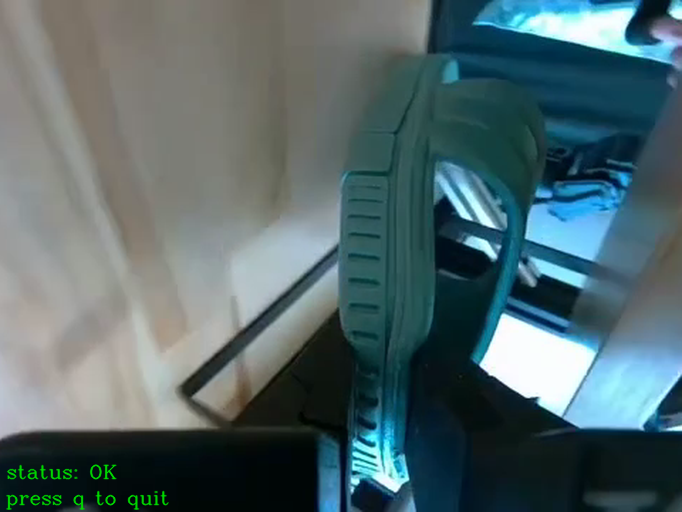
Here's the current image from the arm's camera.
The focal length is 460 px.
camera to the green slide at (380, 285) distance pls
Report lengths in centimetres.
8.4 centimeters

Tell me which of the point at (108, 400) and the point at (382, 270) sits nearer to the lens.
the point at (382, 270)

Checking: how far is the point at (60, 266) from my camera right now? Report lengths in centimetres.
13.8 centimeters

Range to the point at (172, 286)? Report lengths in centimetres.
18.1 centimeters

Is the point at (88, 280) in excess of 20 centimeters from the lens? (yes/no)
no

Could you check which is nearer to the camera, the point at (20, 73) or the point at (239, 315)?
the point at (20, 73)

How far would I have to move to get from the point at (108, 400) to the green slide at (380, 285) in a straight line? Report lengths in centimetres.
13.9 centimeters

